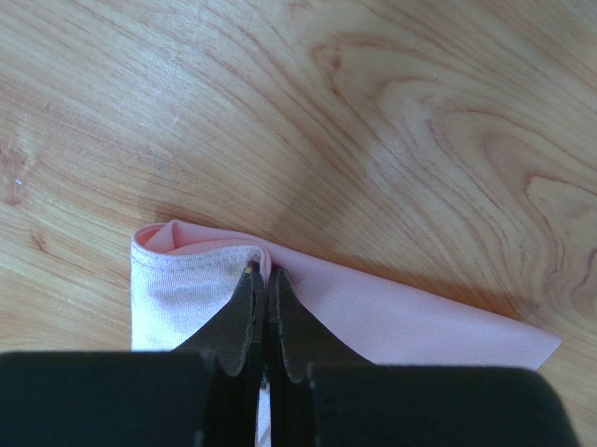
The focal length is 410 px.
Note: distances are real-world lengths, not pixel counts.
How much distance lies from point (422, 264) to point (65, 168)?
130 millimetres

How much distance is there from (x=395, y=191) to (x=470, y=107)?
0.107ft

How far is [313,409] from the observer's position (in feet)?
0.109

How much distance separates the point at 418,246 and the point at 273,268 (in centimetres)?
5.2

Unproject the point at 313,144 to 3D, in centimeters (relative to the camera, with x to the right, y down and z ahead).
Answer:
(0.4, -2.4, 12.7)

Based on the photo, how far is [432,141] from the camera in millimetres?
125

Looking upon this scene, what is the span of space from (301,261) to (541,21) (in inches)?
3.86

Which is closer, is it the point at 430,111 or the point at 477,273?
the point at 430,111

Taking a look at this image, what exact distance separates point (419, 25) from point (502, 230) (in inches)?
2.90

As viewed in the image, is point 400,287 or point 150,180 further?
point 400,287

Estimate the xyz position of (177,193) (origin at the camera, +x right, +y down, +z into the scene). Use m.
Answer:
(-0.042, -0.010, 0.137)

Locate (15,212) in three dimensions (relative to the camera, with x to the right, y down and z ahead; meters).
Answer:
(-0.106, -0.004, 0.143)

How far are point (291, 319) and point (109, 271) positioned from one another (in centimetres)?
9.6

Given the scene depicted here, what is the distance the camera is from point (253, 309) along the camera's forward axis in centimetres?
10.2

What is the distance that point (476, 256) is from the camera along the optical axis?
0.485 feet

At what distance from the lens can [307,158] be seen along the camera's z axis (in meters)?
0.129

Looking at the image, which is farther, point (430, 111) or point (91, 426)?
point (430, 111)

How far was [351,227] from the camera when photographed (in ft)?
0.468

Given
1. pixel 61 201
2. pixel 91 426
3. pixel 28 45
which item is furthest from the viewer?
pixel 61 201

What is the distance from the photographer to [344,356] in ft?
0.256

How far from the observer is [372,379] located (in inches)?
1.28

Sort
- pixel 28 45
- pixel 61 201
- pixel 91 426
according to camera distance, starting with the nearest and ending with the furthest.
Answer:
pixel 91 426 < pixel 28 45 < pixel 61 201

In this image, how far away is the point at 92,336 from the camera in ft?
0.587
